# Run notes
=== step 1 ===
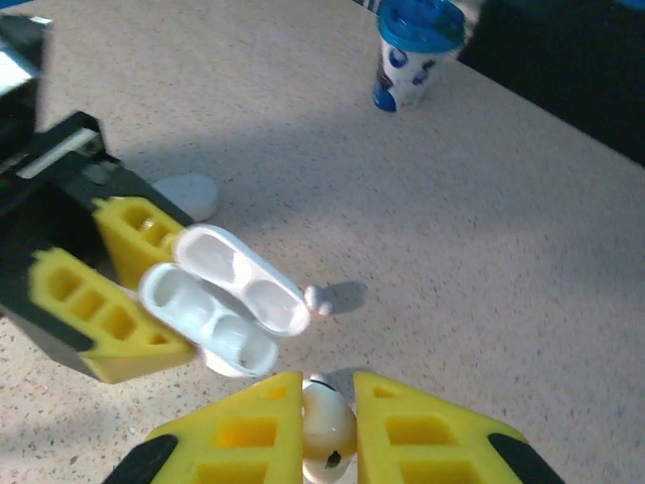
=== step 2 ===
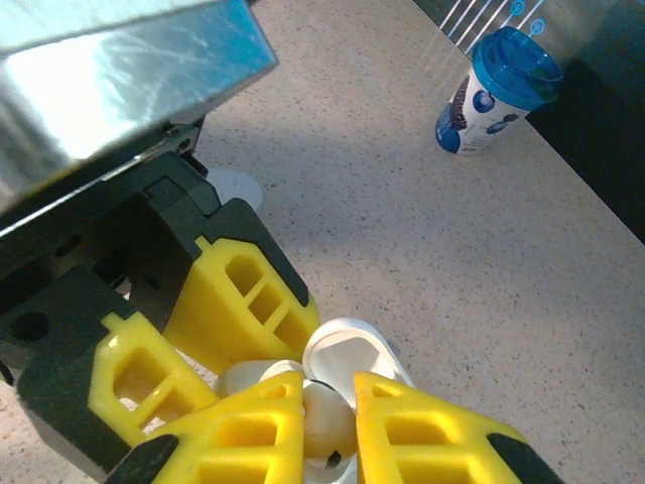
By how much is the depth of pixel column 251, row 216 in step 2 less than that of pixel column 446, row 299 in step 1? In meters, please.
0.241

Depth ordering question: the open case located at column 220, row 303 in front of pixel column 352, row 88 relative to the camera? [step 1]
Yes.

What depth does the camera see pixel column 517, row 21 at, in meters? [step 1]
0.509

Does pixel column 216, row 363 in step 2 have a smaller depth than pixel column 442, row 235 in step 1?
Yes.

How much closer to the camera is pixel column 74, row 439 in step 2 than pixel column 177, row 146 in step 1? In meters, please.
0.333

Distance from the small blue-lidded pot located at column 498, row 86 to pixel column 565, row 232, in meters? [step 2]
0.204

